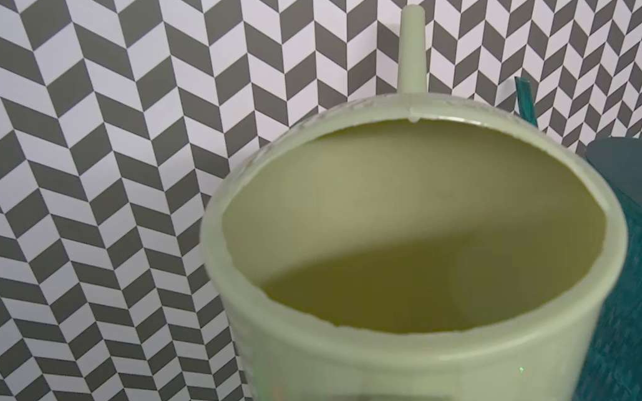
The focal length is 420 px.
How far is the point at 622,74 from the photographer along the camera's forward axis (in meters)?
0.41

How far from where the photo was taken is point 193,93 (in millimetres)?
316

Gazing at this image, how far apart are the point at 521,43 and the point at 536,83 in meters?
0.04

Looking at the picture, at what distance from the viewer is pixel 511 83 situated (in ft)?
1.23

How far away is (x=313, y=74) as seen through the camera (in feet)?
1.08

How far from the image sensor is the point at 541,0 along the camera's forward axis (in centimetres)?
34.4

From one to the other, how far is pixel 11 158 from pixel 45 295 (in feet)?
0.36

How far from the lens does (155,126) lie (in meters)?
0.32

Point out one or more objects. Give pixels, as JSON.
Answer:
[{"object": "cream can", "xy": [400, 261]}]

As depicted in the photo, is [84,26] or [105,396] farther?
[105,396]

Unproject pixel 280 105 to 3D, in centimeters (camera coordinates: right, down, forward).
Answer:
(-3.0, -7.1, 33.5)

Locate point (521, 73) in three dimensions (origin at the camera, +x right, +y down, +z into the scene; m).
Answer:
(0.191, -0.112, 0.373)

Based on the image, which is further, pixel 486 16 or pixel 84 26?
pixel 486 16

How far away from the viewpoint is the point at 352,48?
0.33 meters

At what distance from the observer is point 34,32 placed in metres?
0.28

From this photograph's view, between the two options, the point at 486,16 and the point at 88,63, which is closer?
the point at 88,63

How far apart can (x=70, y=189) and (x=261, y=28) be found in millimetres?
177
